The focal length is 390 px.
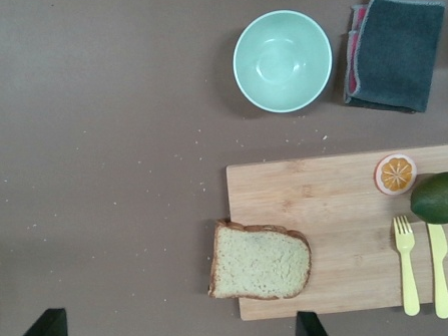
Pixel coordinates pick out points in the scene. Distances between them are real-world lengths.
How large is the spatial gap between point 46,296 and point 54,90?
317 mm

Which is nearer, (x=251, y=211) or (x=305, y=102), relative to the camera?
(x=305, y=102)

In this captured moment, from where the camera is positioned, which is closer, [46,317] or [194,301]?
[46,317]

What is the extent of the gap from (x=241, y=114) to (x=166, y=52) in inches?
5.19

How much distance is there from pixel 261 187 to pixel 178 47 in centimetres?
22.5

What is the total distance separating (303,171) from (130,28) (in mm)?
307

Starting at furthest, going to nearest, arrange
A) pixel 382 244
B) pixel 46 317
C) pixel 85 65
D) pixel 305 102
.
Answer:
pixel 382 244
pixel 85 65
pixel 305 102
pixel 46 317

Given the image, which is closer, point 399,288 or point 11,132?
point 11,132

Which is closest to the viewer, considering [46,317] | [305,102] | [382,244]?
[46,317]

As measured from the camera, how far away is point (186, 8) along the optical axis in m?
0.52

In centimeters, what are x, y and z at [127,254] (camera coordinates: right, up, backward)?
(-14.6, -13.1, -58.0)

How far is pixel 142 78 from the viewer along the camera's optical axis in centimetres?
53.3

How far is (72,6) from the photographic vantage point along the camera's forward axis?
51.4 centimetres

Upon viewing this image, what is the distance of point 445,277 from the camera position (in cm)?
58.1

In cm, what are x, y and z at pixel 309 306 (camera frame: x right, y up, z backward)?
(13.1, -21.1, -58.8)

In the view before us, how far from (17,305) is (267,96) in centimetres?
50.0

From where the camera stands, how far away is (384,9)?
0.51 m

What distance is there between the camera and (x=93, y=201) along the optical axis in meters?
0.56

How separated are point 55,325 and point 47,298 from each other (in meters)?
0.53

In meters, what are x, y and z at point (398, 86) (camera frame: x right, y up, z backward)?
(0.229, 0.106, -0.518)

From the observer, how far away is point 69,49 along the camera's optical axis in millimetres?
524

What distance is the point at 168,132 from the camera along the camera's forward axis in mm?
548

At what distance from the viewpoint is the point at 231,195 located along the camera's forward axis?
0.55 metres
